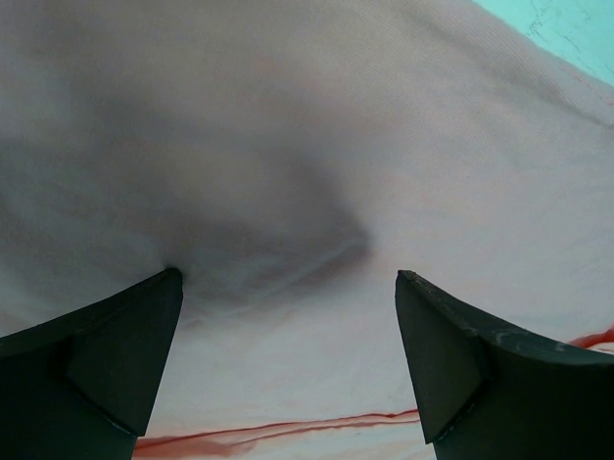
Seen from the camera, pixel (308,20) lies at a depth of 10.5 cm.
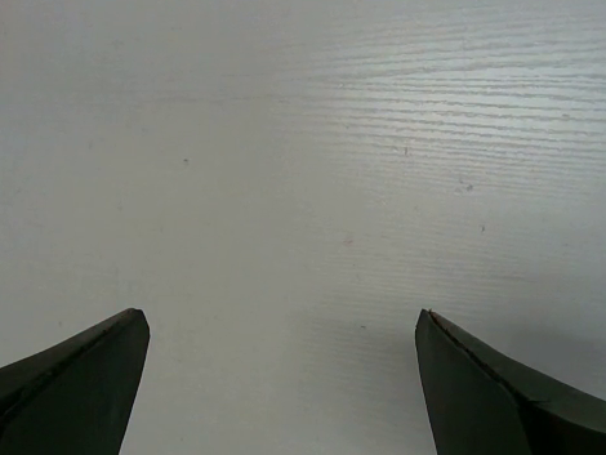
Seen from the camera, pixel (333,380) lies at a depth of 31.5 cm.
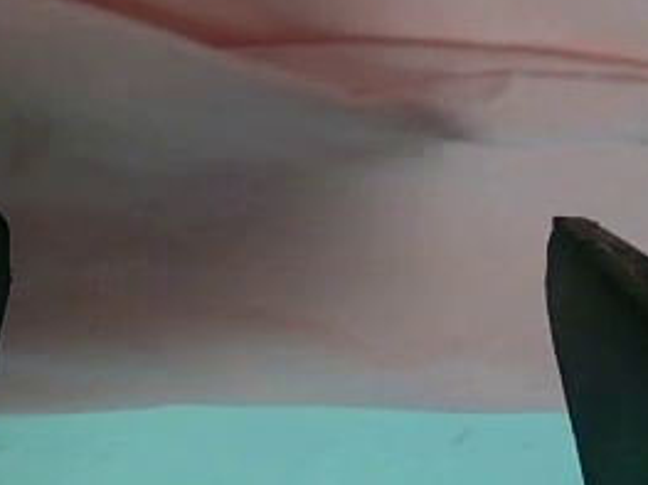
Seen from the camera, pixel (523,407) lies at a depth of 26.6 cm.
